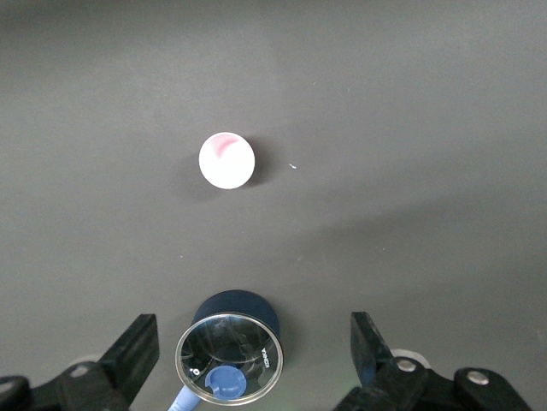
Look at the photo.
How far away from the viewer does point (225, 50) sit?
Roughly 491 millimeters
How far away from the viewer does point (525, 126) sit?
Roughly 524 millimeters
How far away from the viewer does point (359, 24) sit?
Roughly 484 millimeters
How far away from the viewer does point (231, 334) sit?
Roughly 536 millimeters
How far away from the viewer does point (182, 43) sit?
Roughly 487 millimeters
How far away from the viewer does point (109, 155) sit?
Roughly 527 millimeters
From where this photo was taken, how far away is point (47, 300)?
Roughly 590 millimeters
